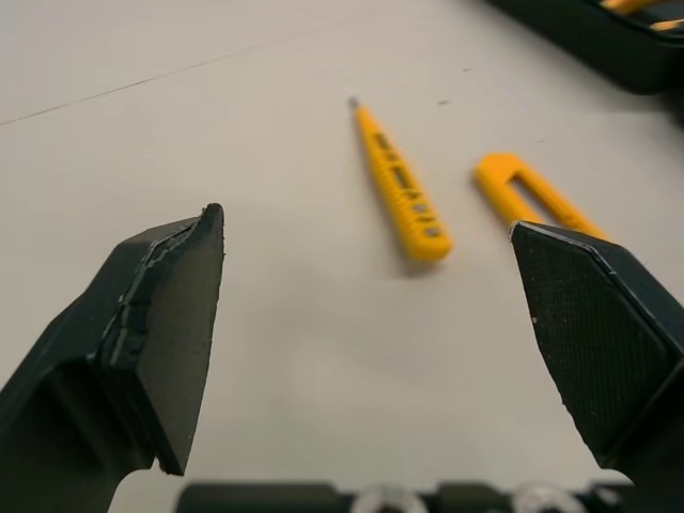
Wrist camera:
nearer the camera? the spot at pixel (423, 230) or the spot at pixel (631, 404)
The spot at pixel (631, 404).
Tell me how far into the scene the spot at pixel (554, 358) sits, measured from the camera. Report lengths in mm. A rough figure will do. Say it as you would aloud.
Eighty-two millimetres.
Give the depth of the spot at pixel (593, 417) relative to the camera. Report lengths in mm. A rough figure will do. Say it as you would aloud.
Seventy millimetres.
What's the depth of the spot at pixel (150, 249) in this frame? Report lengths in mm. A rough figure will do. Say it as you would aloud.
Sixty-nine millimetres.
